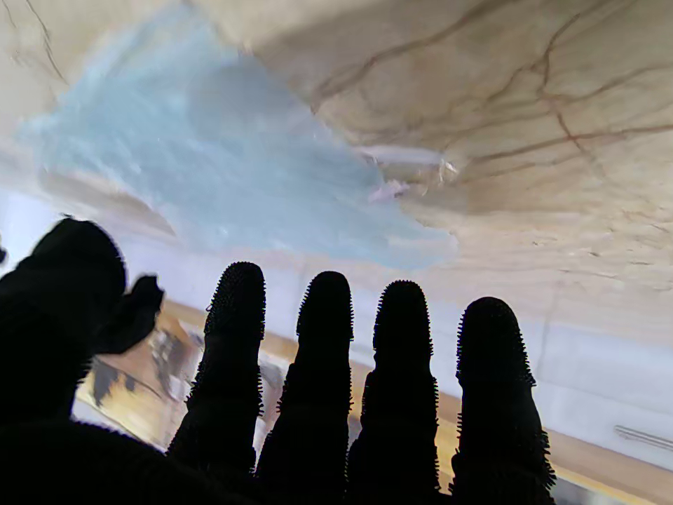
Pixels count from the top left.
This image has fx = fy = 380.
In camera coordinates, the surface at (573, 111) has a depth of 113 mm.
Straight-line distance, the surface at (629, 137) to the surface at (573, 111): 20 mm.
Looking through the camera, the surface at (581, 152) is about 131 mm away.
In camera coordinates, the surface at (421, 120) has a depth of 137 mm.
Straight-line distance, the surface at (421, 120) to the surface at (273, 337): 656 mm.
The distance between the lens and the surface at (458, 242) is 259 mm.
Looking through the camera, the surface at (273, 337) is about 738 mm away.
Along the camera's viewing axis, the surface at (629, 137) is 118 mm out.
